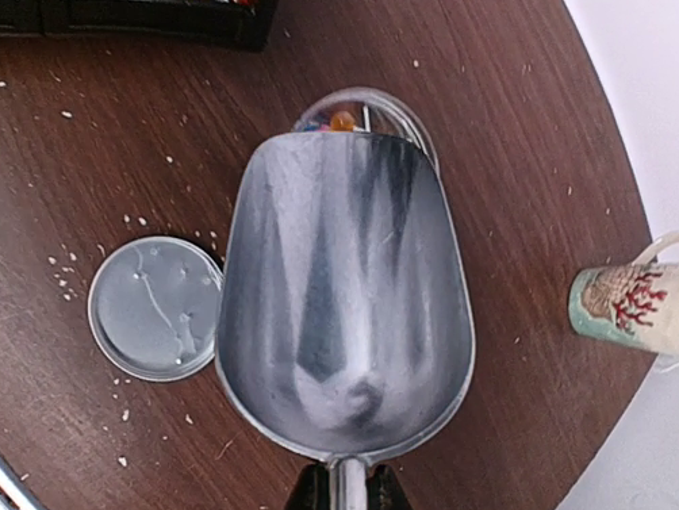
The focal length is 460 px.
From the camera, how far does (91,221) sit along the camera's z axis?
0.246 metres

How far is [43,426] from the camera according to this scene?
0.752 feet

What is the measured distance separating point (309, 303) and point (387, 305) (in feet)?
0.060

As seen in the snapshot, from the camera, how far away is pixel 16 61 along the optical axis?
0.218m

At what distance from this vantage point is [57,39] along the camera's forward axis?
229 mm

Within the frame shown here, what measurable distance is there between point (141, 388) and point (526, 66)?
451mm

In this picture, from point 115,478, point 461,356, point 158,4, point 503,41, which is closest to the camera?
point 461,356

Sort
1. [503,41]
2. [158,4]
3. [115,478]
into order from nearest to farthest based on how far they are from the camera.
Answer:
[158,4] → [115,478] → [503,41]

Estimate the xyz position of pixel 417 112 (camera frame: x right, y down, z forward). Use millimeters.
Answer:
(63, -114, 354)

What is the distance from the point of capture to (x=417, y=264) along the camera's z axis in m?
0.115

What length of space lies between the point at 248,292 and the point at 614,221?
0.533 meters

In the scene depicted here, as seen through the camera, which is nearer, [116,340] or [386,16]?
[116,340]

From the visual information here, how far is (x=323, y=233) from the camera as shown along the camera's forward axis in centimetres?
11.3

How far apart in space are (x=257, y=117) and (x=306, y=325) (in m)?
0.223

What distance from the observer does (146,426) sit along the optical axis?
0.260 metres

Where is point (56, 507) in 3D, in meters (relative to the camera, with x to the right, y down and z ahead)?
(-0.184, 0.167, 0.229)

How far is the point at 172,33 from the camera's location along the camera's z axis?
208 millimetres

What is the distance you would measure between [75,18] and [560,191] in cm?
45.1

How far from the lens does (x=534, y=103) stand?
0.424 metres

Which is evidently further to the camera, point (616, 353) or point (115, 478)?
point (616, 353)

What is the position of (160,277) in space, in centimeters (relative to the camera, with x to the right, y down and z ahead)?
(-10.9, 1.4, 26.4)
